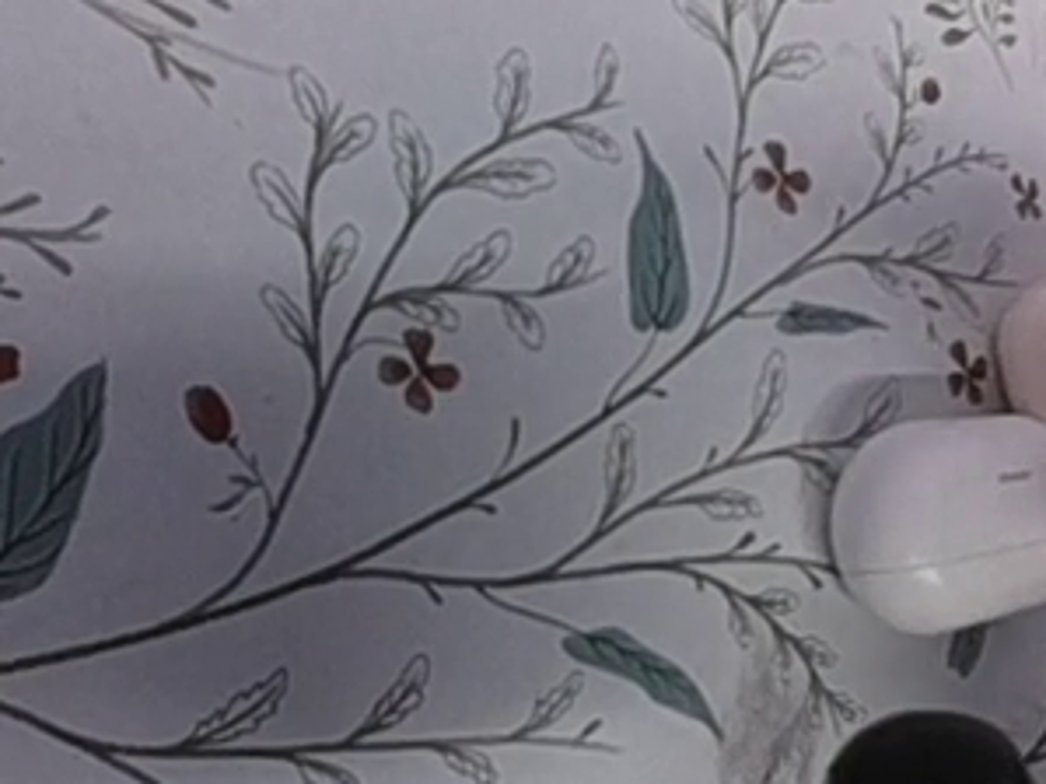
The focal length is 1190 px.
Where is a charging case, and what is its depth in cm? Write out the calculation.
Position in the image: (960, 519)
Edge pixels: (954, 422), (970, 625)
Span in pixels = √((970 − 954)² + (625 − 422)²) = 204 px
Physical span ≈ 3.7 cm
Depth = focal length × physical span / span in pixels = 1190 × 3.7 / 204 = 21.6 cm
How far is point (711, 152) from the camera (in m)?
0.21
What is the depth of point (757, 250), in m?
0.22
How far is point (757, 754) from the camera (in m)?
0.20
